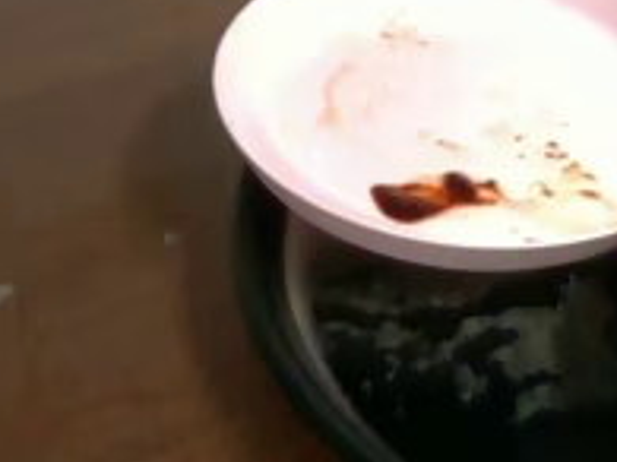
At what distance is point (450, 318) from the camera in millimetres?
322

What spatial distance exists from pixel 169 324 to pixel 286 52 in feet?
0.40

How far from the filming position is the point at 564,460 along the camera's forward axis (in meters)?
0.27

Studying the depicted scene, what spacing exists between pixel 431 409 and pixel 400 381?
0.01 meters

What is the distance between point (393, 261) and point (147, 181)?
0.382 feet

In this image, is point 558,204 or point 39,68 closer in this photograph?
point 558,204

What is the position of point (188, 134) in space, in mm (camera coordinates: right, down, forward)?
(-49, -39, 434)

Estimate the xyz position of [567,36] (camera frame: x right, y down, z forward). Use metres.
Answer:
(0.103, -0.077, 0.411)

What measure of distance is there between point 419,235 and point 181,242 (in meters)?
0.10

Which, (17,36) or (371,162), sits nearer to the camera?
(371,162)

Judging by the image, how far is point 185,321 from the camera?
34.4 cm

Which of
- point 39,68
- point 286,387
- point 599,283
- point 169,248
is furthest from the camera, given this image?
point 39,68

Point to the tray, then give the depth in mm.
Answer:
[460,438], 284 mm

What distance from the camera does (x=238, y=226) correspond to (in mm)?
345

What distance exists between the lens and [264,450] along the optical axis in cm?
29.5

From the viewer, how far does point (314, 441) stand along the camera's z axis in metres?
0.30

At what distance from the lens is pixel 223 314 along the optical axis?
1.126 ft

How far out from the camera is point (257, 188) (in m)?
0.36
